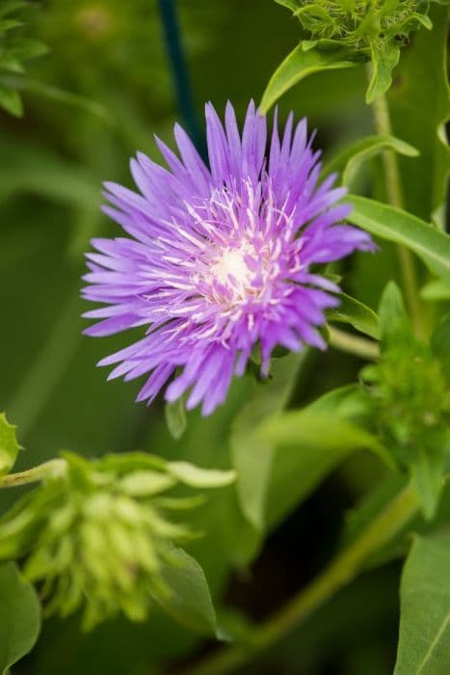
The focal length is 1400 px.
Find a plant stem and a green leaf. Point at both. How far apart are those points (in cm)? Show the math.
Plant stem: pixel (398, 202), depth ≈ 35.6 cm
Green leaf: pixel (259, 448), depth ≈ 35.4 cm
Gap across the image ≈ 7.2 cm
Depth gap = 35.6 − 35.4 = 0.2 cm
Distance = √(gap across the image² + depth gap²) = √(7.2² + 0.2²) = 7.2 cm
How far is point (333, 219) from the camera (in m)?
0.287
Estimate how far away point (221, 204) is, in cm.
32.4
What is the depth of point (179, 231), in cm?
32.6
